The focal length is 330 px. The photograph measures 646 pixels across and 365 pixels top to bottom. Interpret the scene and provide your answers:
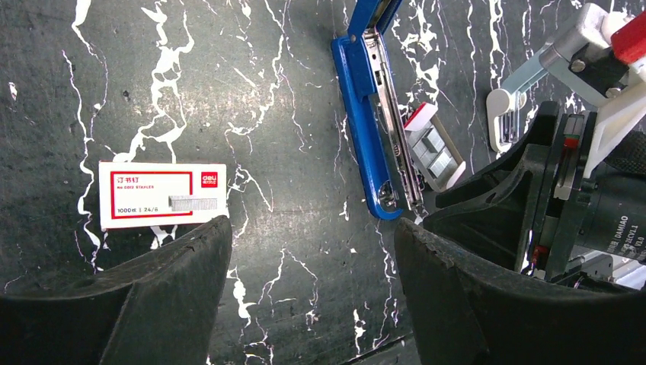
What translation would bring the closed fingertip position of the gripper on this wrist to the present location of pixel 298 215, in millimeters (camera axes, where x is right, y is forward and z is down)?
(-12, 101, 5)

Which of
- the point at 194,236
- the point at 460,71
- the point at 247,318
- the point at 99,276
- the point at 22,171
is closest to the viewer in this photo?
the point at 99,276

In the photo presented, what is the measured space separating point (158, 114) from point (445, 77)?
9.87 inches

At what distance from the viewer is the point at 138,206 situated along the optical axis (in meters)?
0.186

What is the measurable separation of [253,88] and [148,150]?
8.0 cm

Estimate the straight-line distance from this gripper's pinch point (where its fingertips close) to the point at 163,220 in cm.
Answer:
9.8

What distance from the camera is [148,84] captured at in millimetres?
197

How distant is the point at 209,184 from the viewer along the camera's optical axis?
20.3 cm

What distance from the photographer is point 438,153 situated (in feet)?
0.989

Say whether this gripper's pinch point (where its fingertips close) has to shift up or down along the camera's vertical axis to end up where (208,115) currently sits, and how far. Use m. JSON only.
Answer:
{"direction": "up", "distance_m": 0.064}

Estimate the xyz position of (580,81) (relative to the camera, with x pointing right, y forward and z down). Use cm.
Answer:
(12.7, 15.7, -5.0)

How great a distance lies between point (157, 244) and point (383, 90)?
18.9 centimetres

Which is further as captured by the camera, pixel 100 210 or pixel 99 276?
pixel 100 210

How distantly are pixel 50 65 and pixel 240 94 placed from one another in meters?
0.103

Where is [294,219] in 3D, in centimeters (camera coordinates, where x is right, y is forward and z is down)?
(-1.7, 24.9, 2.5)

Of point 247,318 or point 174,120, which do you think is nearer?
point 174,120

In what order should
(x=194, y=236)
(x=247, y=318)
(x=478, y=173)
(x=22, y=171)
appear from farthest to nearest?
(x=478, y=173), (x=247, y=318), (x=22, y=171), (x=194, y=236)

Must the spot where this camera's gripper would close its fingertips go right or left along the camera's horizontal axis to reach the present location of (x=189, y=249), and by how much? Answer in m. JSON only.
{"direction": "left", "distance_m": 0.038}

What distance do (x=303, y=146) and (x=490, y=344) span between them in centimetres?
19.6

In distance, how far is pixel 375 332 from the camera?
0.295 m

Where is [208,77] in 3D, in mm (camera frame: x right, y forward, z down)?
(-71, 213, -71)

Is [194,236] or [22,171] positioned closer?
[194,236]

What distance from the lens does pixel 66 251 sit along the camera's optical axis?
185 millimetres

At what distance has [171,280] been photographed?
0.294ft

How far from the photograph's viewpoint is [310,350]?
0.265 metres

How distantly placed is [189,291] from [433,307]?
2.99 inches

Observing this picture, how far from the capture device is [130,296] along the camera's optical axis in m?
0.070
